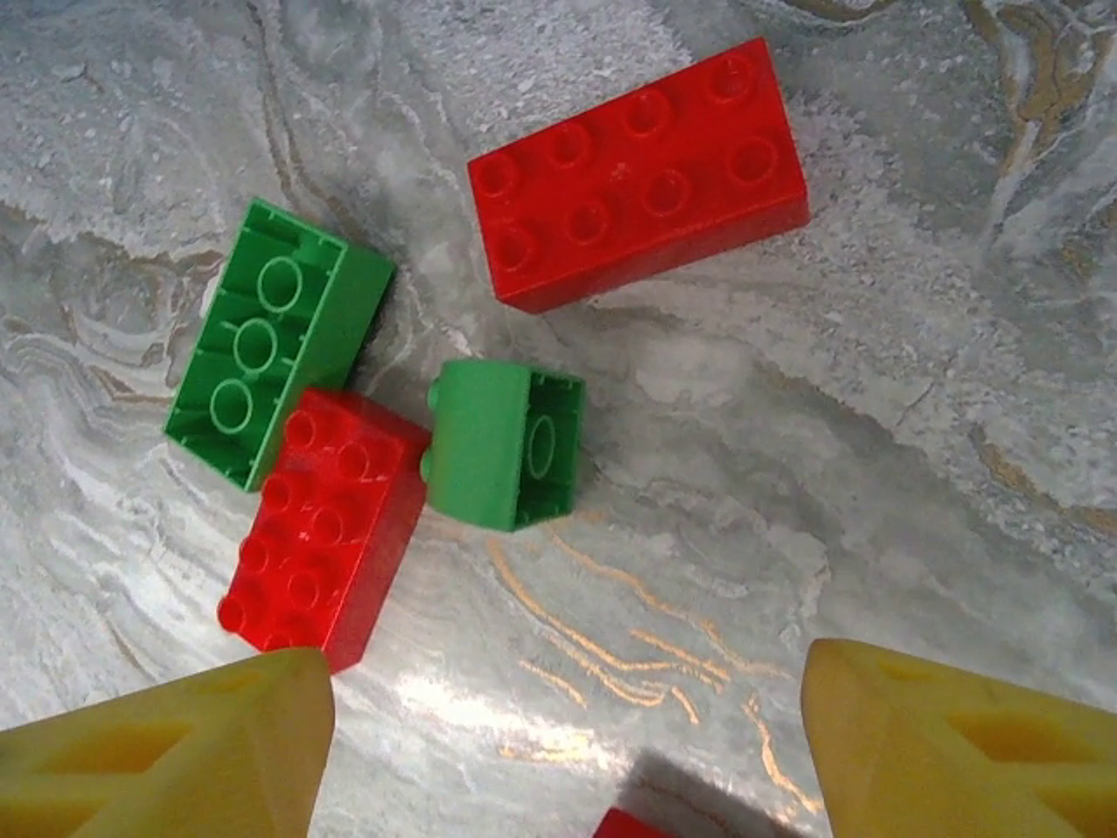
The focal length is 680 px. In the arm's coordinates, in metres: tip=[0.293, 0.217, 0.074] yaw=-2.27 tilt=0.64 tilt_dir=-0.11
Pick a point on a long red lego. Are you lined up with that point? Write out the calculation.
Long red lego: at (342, 496)
Going straight down, the gripper lands at: (668, 601)
Error right in the picture ≈ -0.070 m
Error up in the picture ≈ 0.023 m
Picture right, in the arm's axes = (cos(yaw), sin(yaw)) = (cos(-2.27), sin(-2.27)) = (-0.644, -0.765)
Picture up, in the arm's axes = (-sin(yaw), cos(yaw)) = (0.765, -0.644)
Move = error right * picture right + error up * picture up = -0.070 * (-0.644, -0.765) + 0.023 * (0.765, -0.644) = (0.063, 0.039) m
Goal = tip + move = (0.293, 0.217) + (0.063, 0.039) = (0.356, 0.256) m
Distance to move = sqrt(0.063^2 + 0.039^2) = 0.074 m
Lined up (within 0.02 m)? 0.074 >= 0.02, so no
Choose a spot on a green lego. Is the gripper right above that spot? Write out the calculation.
Green lego: at (301, 292)
Going straight down, the gripper lands at: (668, 601)
Error right in the picture ≈ -0.078 m
Error up in the picture ≈ 0.070 m
Picture right, in the arm's axes = (cos(yaw), sin(yaw)) = (cos(-2.27), sin(-2.27)) = (-0.644, -0.765)
Picture up, in the arm's axes = (-sin(yaw), cos(yaw)) = (0.765, -0.644)
Move = error right * picture right + error up * picture up = -0.078 * (-0.644, -0.765) + 0.070 * (0.765, -0.644) = (0.104, 0.015) m
Goal = tip + move = (0.293, 0.217) + (0.104, 0.015) = (0.397, 0.232) m
Distance to move = sqrt(0.104^2 + 0.015^2) = 0.105 m
Lined up (within 0.02 m)? 0.105 >= 0.02, so no
